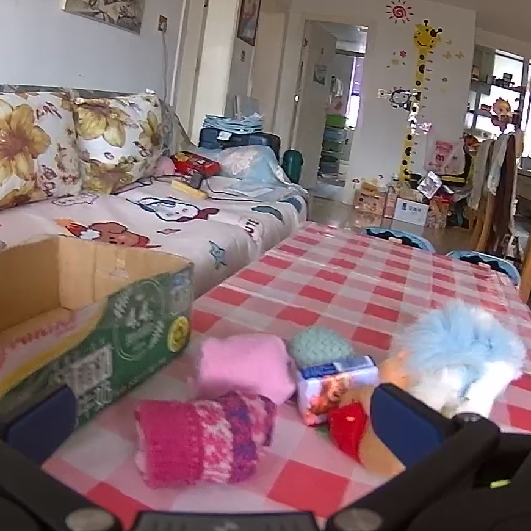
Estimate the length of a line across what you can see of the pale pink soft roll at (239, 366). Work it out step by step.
True span: about 9.2 cm
Opposite edges: (192, 364), (294, 370)
Apparent span = sqrt((294 - 192)^2 + (370 - 364)^2) = 102 px
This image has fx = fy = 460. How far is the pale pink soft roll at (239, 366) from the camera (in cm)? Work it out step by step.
Distance from the camera = focal length * true span / apparent span = 460 * 9.2 / 102 = 41.5 cm
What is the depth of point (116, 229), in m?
1.22
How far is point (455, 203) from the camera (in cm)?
389.8
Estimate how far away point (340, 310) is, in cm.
65.3
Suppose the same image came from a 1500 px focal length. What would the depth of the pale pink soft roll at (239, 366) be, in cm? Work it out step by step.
Distance from the camera = focal length * true span / apparent span = 1500 * 9.2 / 102 = 135.3 cm
